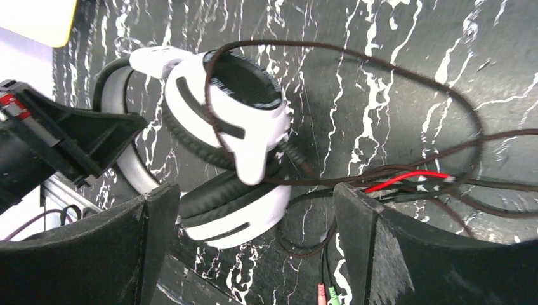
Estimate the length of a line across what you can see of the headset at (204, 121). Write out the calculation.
Physical size ~ 17.5 cm
Edges: (148, 47), (279, 220)
Size in the image = sqrt((279 - 148)**2 + (220 - 47)**2) = 217 px
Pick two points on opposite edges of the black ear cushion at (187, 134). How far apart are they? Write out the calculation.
Physical size ~ 6.2 cm
Edges: (162, 113), (228, 169)
Size in the image = sqrt((228 - 162)**2 + (169 - 113)**2) = 87 px
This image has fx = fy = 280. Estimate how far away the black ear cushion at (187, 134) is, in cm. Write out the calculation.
Distance from the camera = focal length * physical size / size in the image = 280 * 6.2 / 87 = 20.0 cm
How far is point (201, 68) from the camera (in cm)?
19.1
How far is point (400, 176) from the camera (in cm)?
26.3
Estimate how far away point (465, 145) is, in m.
0.236
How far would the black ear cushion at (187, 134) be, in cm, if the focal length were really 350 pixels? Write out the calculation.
Distance from the camera = focal length * physical size / size in the image = 350 * 6.2 / 87 = 24.9 cm
